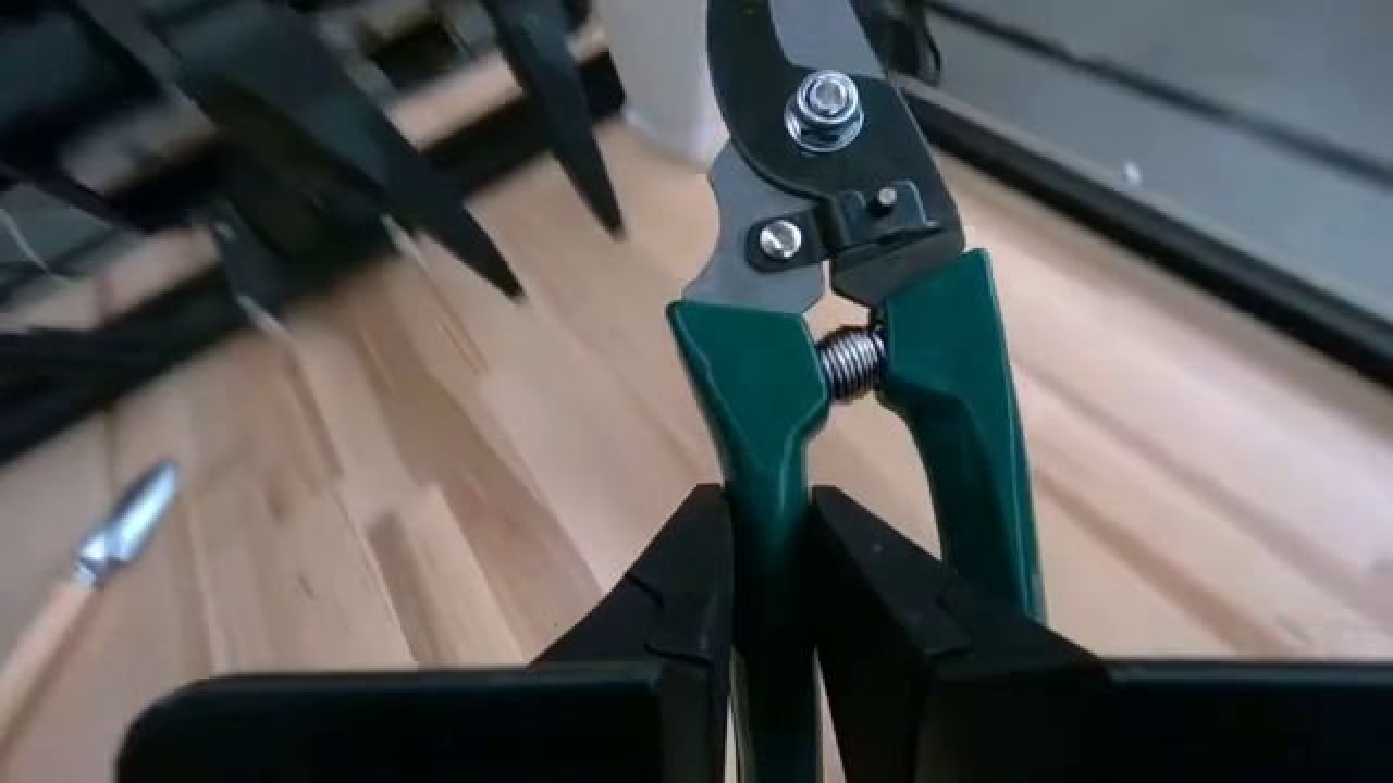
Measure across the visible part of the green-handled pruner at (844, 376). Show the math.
True span ≈ 4.4 cm
Opposite edges: (702, 400), (1005, 350)
Span in the image = sqrt((1005 - 702)^2 + (400 - 350)^2) = 307 px
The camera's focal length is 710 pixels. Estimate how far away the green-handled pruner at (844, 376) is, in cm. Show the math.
Distance from the camera = focal length * true span / span in the image = 710 * 4.4 / 307 = 10.2 cm
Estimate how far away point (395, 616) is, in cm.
33.5
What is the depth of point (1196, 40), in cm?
179.2
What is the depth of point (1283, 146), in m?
1.525
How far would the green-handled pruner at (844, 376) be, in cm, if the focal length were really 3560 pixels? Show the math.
Distance from the camera = focal length * true span / span in the image = 3560 * 4.4 / 307 = 51.0 cm
